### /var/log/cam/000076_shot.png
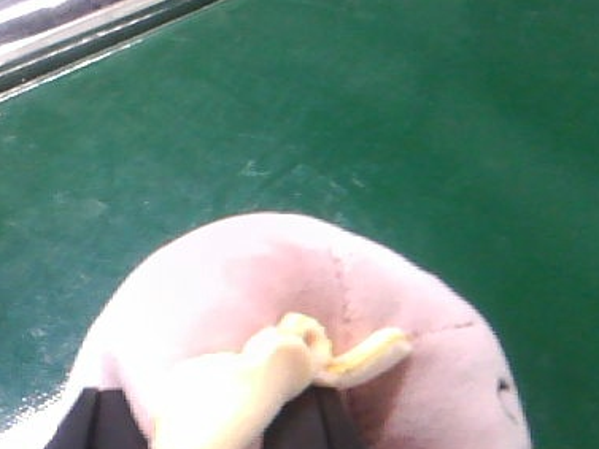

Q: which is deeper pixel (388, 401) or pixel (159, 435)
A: Pixel (388, 401).
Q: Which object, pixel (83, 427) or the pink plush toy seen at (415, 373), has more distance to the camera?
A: The pink plush toy seen at (415, 373).
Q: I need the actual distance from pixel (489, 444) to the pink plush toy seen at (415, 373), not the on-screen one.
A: 1.4 cm.
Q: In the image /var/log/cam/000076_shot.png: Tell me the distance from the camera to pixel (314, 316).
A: 11.4 cm.
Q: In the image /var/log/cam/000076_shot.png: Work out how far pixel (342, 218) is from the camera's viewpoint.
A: 21.9 cm.
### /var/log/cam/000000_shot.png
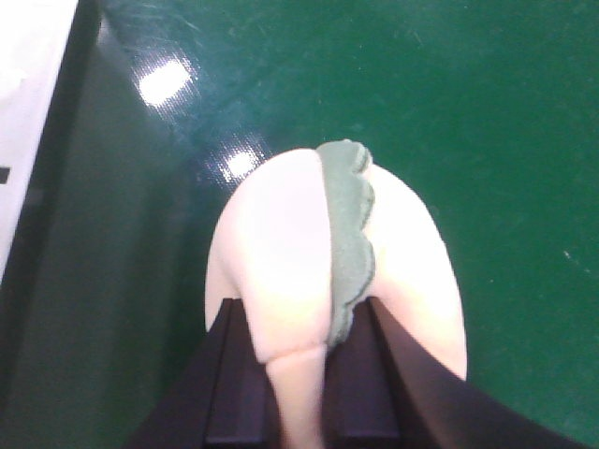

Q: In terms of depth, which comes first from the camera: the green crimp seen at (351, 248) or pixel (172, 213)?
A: The green crimp seen at (351, 248).
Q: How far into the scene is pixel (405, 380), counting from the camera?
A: 7.6 cm.
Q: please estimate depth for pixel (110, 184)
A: 17.8 cm.
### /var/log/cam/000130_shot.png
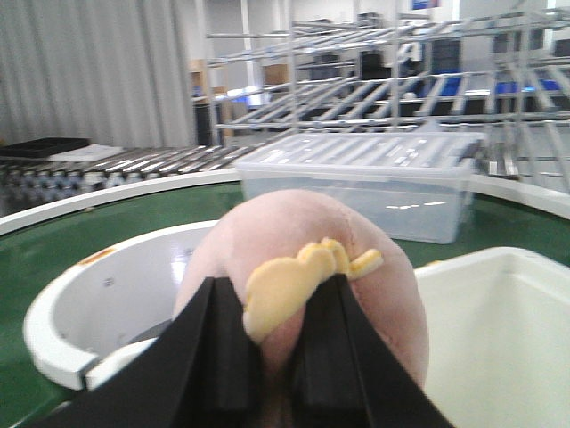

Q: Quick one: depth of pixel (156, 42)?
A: 256.6 cm.
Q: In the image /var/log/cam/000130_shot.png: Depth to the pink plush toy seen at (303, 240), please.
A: 12.0 cm.
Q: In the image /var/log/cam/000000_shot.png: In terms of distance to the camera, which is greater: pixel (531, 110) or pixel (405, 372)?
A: Pixel (531, 110).
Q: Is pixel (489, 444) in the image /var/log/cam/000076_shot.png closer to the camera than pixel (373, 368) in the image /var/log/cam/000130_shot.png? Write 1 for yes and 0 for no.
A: 0
